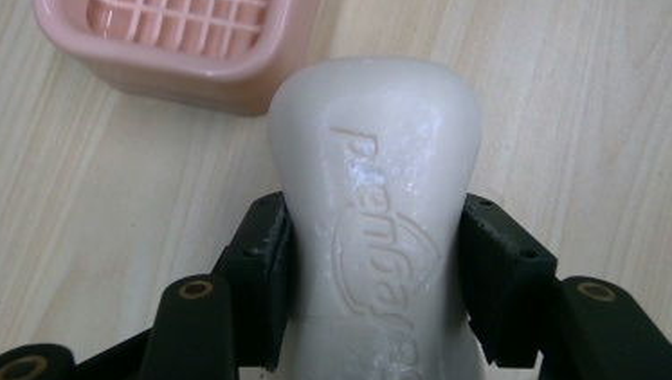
Of the point at x=456, y=58 and the white soap bar, which sits deeper in the scene? If it isn't there, say "unknown". point at x=456, y=58
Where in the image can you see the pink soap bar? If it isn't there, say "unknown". unknown
